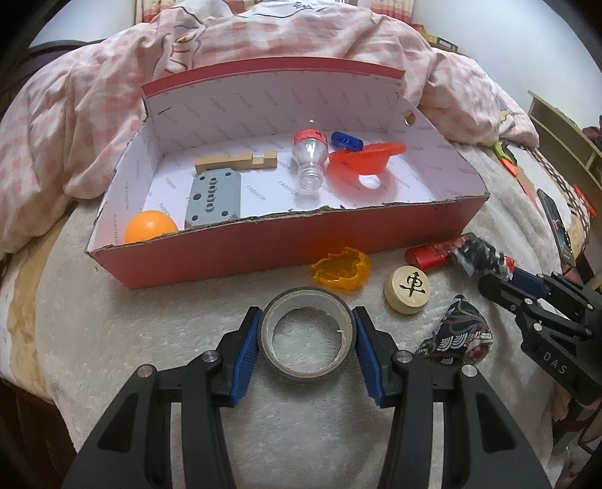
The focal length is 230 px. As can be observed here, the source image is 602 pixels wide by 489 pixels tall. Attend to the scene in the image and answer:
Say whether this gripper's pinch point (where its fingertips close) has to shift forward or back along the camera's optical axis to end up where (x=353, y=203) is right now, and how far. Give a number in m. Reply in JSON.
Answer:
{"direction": "forward", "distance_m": 0.049}

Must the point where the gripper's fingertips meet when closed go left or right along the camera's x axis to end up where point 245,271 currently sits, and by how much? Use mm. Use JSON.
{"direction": "left", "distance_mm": 37}

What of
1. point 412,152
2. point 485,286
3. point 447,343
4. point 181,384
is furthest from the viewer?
point 412,152

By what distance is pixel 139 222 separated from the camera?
0.114m

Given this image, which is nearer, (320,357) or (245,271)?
(320,357)

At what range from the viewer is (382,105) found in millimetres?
215

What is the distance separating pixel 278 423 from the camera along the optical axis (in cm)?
9.5

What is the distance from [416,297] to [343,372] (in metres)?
0.061

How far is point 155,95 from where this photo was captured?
14.8 cm

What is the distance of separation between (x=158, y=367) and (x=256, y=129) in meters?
0.234

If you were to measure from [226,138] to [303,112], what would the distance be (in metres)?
0.087

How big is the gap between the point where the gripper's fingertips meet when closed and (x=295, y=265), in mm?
33

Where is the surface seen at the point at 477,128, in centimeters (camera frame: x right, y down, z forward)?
(27.9, -20.2, 25.6)

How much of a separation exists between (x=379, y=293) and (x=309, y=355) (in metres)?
0.059

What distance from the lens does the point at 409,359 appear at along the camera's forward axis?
0.074m

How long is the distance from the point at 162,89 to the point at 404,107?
0.253m

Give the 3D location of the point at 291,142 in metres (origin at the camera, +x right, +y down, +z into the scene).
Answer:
(-0.015, -0.113, 0.219)

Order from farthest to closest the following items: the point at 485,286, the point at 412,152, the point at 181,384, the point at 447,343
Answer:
the point at 412,152 > the point at 485,286 > the point at 447,343 > the point at 181,384

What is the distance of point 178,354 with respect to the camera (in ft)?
0.362

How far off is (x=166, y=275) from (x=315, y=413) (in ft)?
0.390

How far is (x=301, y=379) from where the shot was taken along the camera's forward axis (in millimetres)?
92

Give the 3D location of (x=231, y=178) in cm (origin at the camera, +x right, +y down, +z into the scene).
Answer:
(-6.1, -6.2, 17.8)

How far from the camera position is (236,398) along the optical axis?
0.066 m

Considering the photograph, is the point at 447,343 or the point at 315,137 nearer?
the point at 447,343

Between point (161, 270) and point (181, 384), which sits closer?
point (181, 384)

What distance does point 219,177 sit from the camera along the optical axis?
0.177 meters

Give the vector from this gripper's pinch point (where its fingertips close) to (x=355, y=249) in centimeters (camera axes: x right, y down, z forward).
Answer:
(3.1, -3.7, 1.1)
